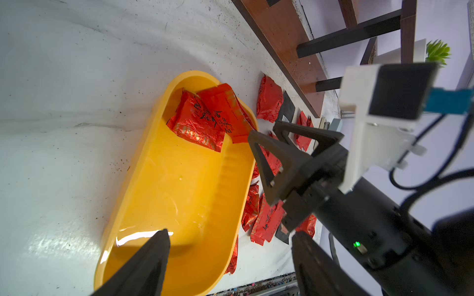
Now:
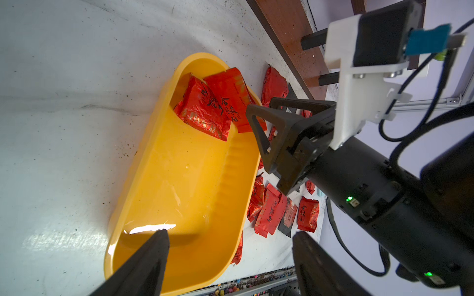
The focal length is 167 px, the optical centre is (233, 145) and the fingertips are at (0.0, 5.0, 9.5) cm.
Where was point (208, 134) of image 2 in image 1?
[202, 146]
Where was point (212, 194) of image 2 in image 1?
[206, 204]
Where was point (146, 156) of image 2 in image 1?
[138, 169]
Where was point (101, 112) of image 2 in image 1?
[95, 130]
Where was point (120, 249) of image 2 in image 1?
[112, 262]
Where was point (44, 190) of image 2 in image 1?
[37, 208]
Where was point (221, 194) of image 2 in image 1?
[215, 205]
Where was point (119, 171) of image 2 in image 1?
[112, 186]
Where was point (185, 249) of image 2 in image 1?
[178, 260]
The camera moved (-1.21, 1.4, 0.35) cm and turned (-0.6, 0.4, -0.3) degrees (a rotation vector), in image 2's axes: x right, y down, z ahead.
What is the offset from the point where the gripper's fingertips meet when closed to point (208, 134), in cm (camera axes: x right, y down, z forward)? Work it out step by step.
Match in image 1: (202, 146)
Lens distortion: small, but non-square pixels can throw off triangulation
Depth by eye ≈ 26.7 cm
Right of the camera ≈ -3.8 cm
Down from the camera ≈ -1.7 cm
Offset = (right, down, depth) - fingertips = (-3.8, -1.7, 26.7) - (0.0, 5.0, 9.5) = (-3.8, -6.7, 17.2) cm
Between the fingers? no
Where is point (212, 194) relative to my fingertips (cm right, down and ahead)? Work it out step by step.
Match in image 1: (206, 204)
Lens distortion: small
Corrected for the turn = (206, 204) rotated by (0.6, -0.4, 0.3) degrees = (205, 202)
Parallax in y = 202 - 194 = 8 px, too small to triangulate
Depth by eye ≈ 28.0 cm
Right of the camera ≈ -3.5 cm
Down from the camera ≈ 7.6 cm
Offset = (right, down, depth) - fingertips = (-3.5, 7.6, 28.0) - (0.0, 5.0, 9.5) = (-3.5, 2.6, 18.5) cm
Between the fingers? no
